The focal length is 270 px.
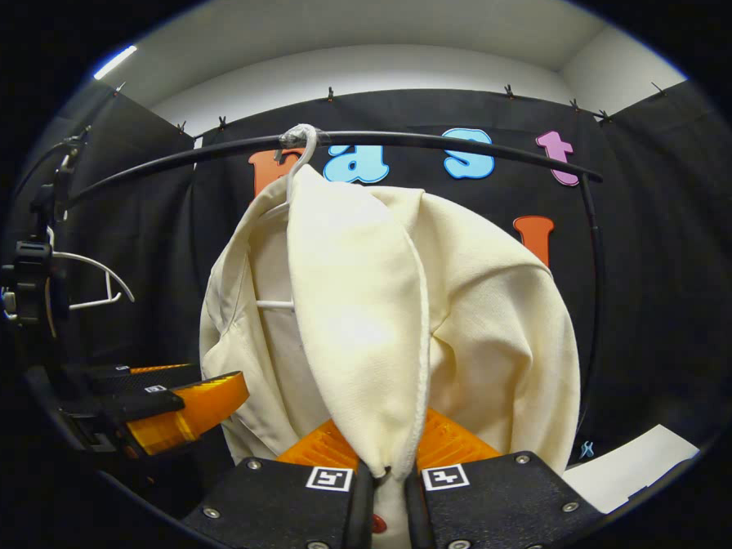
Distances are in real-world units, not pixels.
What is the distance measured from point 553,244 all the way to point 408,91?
0.984 meters

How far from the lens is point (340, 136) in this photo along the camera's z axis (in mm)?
238

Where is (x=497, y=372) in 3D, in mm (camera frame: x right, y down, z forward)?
(76, 64, 127)

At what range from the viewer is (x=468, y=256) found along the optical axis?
0.136 meters

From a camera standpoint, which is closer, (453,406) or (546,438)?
(546,438)

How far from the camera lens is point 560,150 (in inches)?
29.73

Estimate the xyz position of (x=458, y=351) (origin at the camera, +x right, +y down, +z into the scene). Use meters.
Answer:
(0.054, 0.051, 0.139)

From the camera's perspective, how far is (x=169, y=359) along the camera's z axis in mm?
764

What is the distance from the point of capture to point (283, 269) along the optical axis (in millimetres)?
252

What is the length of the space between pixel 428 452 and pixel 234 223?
1136 millimetres

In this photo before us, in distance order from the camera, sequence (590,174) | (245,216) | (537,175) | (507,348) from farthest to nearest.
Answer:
1. (537,175)
2. (590,174)
3. (245,216)
4. (507,348)

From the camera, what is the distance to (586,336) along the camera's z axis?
704 mm

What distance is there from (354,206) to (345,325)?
0.283 feet

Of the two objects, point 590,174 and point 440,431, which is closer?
point 440,431

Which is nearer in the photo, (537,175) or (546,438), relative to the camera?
(546,438)

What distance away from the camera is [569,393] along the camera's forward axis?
101mm

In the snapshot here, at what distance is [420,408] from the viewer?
96 millimetres

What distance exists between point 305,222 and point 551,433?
0.213m

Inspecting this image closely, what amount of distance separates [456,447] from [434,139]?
0.306 m

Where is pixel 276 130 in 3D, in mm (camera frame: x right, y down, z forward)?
(-432, -766, 1002)

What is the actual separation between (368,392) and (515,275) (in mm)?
101

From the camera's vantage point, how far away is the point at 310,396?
234 millimetres

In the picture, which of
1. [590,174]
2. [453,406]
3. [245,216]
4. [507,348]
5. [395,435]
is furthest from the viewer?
[590,174]
